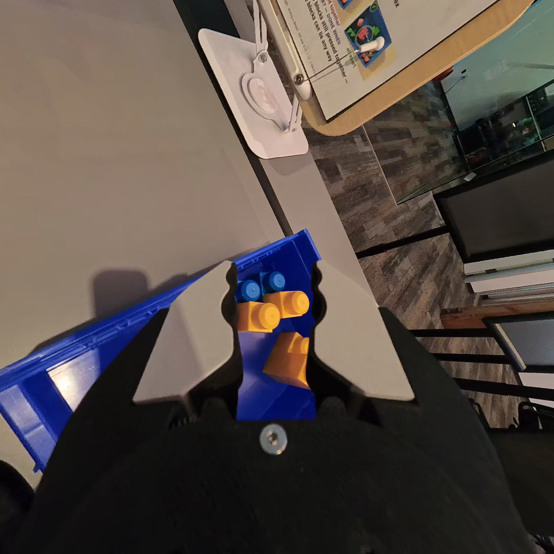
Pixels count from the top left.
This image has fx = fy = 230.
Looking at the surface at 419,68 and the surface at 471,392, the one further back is the surface at 471,392.
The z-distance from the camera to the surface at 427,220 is 3.01 m.
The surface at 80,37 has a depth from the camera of 0.27 m.
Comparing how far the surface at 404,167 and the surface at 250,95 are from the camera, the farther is the surface at 404,167.
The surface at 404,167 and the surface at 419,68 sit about 3.22 m from each other.
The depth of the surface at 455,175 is 4.39 m.
